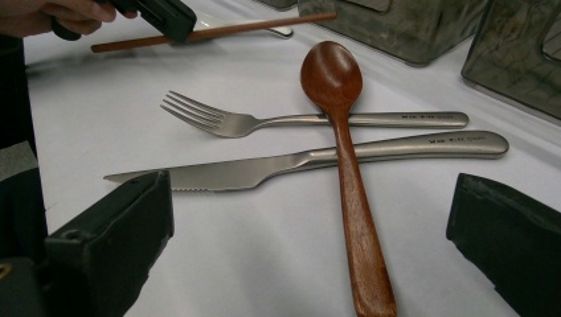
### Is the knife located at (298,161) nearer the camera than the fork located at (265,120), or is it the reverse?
the knife

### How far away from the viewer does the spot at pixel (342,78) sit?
~0.186m

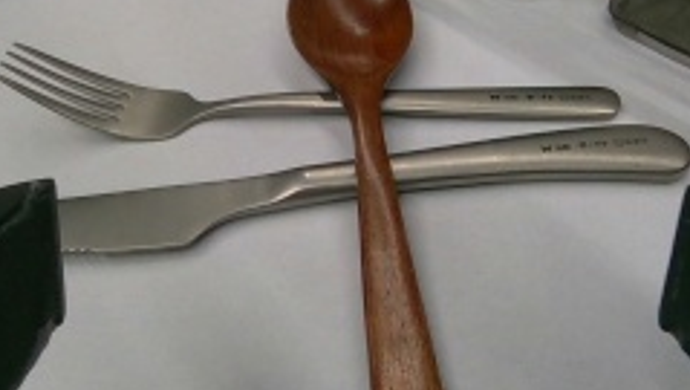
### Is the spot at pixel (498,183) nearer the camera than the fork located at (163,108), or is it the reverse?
the spot at pixel (498,183)

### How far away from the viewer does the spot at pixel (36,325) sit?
~0.079m

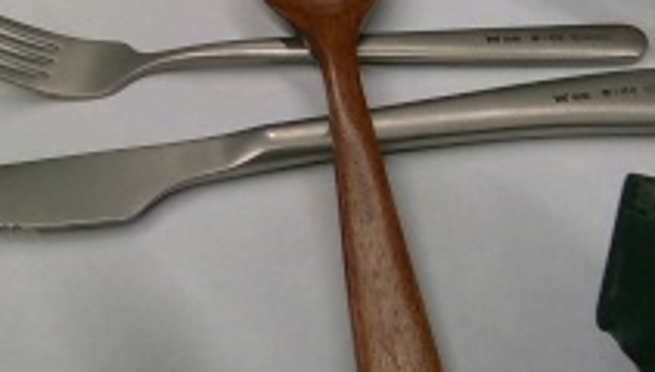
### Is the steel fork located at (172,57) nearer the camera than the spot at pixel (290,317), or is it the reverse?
the spot at pixel (290,317)

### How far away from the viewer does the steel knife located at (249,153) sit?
~0.158m

